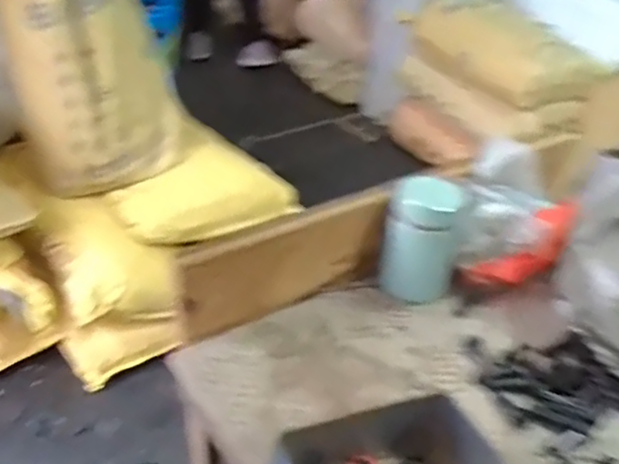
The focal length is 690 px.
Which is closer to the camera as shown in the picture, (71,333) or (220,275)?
(220,275)

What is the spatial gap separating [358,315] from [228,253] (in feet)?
0.535

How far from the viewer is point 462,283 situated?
0.734 metres

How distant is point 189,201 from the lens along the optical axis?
2.054 m

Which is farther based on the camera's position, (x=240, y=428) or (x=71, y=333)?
(x=71, y=333)

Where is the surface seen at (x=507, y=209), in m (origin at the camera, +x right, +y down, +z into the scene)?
(0.203, -0.022, 0.729)

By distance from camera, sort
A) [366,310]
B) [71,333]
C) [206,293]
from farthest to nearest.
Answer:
[71,333] > [366,310] > [206,293]

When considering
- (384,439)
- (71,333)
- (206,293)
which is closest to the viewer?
(384,439)

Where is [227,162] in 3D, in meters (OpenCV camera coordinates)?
(-0.251, -0.207, 2.113)

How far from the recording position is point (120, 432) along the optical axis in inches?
63.41

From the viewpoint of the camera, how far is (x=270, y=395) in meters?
0.601

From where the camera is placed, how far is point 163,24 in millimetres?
2388

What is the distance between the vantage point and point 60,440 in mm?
1610

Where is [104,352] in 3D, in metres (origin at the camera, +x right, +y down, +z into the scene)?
(-0.528, 0.312, 1.749)

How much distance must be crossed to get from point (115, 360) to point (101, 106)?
66.8cm

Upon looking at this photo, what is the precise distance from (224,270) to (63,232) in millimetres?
1359

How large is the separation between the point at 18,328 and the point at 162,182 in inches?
22.91

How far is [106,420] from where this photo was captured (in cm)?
164.9

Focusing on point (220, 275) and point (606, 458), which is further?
point (220, 275)

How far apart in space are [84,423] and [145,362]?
8.61 inches

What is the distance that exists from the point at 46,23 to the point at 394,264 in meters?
1.273

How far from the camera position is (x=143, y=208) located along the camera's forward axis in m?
1.990

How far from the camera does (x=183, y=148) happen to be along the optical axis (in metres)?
2.026
